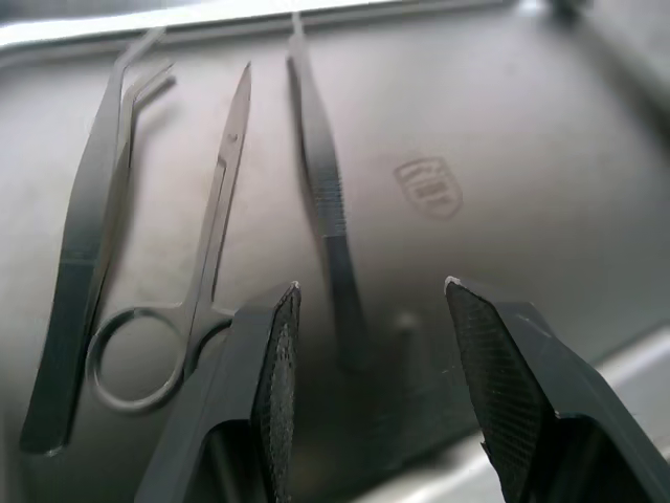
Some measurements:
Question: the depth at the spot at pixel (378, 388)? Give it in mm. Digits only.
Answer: 106

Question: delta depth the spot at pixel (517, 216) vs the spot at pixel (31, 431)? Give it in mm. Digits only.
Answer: 50

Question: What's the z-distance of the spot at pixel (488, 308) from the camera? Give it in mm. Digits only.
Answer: 80

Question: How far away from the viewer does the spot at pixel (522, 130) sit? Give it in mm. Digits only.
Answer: 163

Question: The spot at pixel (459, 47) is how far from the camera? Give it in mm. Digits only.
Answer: 178

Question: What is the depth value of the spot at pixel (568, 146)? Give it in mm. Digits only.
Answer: 164

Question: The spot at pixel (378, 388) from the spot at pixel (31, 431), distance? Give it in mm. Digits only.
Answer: 81

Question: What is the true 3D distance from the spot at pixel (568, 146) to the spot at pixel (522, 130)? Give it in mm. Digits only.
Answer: 20

